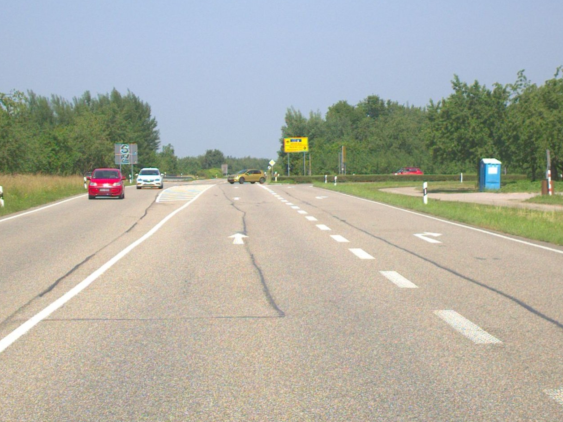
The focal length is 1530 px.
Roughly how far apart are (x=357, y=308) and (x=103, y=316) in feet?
9.32

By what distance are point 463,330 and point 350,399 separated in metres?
4.58

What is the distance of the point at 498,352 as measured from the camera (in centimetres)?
1295

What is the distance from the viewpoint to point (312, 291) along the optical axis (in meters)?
19.3

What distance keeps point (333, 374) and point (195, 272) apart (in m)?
11.6

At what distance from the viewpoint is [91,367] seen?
12.1m

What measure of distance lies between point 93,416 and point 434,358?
3789mm

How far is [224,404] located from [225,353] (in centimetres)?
277

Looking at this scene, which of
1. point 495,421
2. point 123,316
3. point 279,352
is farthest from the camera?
point 123,316

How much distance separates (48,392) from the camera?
1063 cm

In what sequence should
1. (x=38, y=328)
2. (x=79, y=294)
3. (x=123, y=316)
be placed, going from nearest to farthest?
(x=38, y=328), (x=123, y=316), (x=79, y=294)

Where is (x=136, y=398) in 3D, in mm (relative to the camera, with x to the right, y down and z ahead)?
(-993, 1272, 10492)

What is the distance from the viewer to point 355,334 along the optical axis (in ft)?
47.3

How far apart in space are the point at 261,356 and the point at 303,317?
11.2 feet

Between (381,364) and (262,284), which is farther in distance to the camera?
(262,284)

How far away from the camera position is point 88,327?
15.1 meters

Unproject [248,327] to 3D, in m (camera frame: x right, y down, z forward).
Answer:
(-0.32, 1.13, 14.97)

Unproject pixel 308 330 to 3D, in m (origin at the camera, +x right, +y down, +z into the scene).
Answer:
(0.26, 1.14, 14.80)

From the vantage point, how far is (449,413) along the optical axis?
983 cm

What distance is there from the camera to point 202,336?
46.8ft

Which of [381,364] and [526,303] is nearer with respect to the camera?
[381,364]

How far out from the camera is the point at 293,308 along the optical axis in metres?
17.1

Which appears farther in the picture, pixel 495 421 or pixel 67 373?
pixel 67 373
